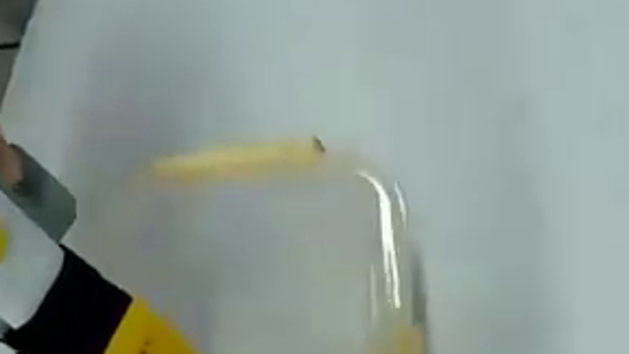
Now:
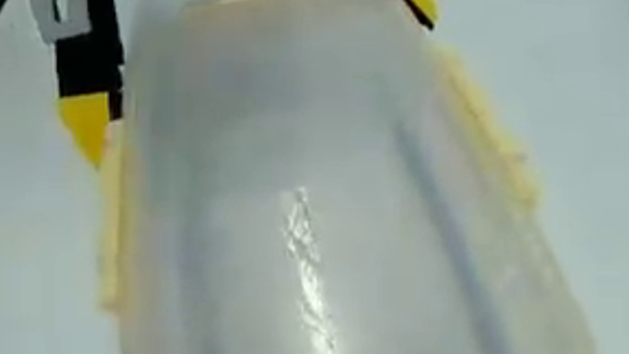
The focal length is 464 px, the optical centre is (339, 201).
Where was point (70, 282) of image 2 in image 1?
hidden
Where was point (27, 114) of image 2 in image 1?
[62, 138]
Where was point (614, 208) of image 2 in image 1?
out of view
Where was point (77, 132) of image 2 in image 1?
hidden
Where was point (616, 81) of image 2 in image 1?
out of view
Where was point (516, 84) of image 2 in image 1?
[566, 213]
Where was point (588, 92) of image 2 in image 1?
out of view
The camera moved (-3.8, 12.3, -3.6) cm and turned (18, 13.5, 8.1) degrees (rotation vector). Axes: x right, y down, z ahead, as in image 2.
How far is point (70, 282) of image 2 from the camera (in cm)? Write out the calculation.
Match in image 1: hidden, so can't triangulate
Depth ≈ 18.6 cm
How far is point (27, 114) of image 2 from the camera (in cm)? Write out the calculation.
Match in image 1: (62, 138)
Lens distortion: too large to triangulate
Depth ≈ 25.2 cm
